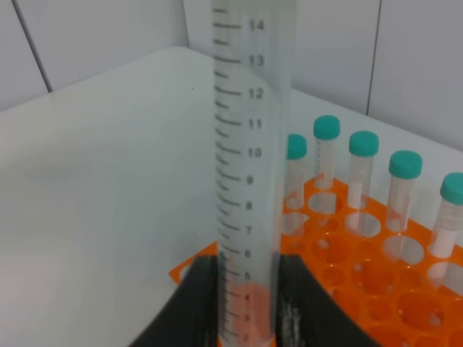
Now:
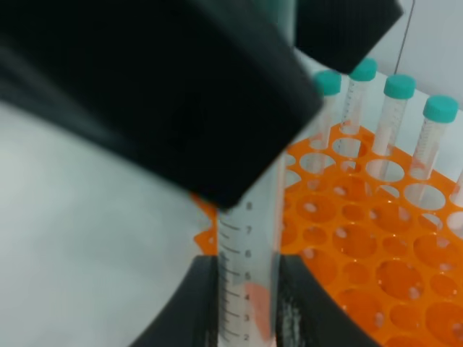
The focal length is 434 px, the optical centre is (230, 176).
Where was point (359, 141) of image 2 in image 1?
[334, 194]
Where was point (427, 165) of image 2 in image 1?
[403, 215]
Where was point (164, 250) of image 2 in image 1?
hidden
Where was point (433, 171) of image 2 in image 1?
[409, 221]
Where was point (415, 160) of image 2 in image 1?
[390, 210]
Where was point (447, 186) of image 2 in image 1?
[424, 236]
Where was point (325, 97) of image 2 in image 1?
[292, 161]
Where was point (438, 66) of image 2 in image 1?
[407, 101]
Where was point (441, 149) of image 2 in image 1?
[419, 186]
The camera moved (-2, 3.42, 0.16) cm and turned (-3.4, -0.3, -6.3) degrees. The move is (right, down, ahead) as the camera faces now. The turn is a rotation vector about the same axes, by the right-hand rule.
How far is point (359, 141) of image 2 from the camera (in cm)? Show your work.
In image 1: (334, 194)
Lens distortion: small
Without the rotation = (334, 194) rotated by (3.4, 0.3, 6.3) degrees = (335, 180)
Parallax in y = 180 - 141 = 39 px
Pixels from centre = 180 - 176 = 4 px
Depth = (focal length · move down - pixels from centre · move ahead) / parallax = (434 · 3.42 - 4 · 0.16) / 39 = (1484.28 - 0.64) / 39 = 1483.64 / 39 = 38.0 cm
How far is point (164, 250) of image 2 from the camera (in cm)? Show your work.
In image 1: hidden, so can't triangulate
Depth by eye ≈ 35.6 cm
